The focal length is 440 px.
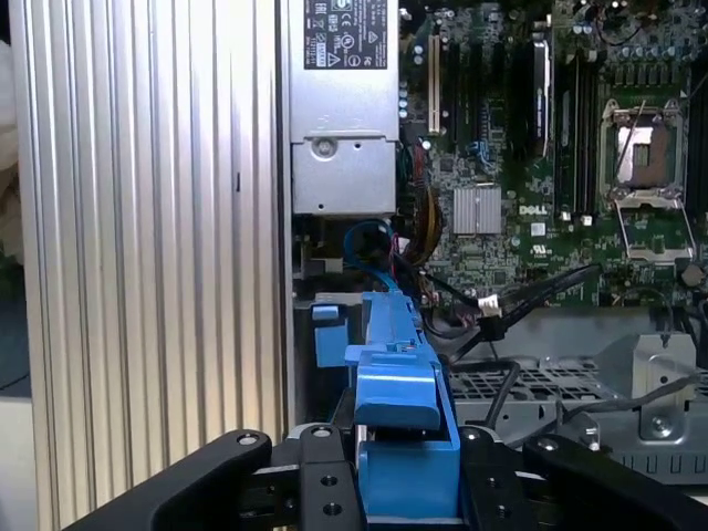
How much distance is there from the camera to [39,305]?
1.438 feet

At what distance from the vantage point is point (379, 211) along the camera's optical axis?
26.7 centimetres

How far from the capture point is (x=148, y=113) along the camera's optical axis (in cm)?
42.3

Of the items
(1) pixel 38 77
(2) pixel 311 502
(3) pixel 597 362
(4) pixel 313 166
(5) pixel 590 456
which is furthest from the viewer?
(1) pixel 38 77

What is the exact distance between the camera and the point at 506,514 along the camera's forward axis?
0.084 metres

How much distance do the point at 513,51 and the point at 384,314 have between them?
319mm

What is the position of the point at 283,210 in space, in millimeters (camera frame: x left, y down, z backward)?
(42, -35, -261)

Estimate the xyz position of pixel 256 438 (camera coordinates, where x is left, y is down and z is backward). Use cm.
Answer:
(2.5, 4.3, -11.0)

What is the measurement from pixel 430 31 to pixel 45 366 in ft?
1.640

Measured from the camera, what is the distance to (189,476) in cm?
9.3

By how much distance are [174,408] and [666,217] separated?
514 millimetres

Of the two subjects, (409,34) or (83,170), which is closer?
(409,34)

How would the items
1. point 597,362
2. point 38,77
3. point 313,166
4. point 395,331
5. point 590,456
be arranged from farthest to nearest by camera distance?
point 38,77 > point 597,362 > point 313,166 > point 395,331 > point 590,456

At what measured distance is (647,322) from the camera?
1.402 feet

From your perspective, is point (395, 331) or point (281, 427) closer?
point (395, 331)

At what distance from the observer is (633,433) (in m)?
0.341

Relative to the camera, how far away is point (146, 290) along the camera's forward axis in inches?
17.12

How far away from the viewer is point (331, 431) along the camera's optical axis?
0.379 feet

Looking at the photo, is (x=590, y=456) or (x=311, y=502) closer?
(x=311, y=502)

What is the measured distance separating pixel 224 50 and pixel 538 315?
15.78 inches

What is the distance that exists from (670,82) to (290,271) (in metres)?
0.392

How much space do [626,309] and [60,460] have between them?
594 millimetres

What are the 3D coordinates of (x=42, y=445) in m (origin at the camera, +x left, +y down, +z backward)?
(0.323, 0.181, -0.447)
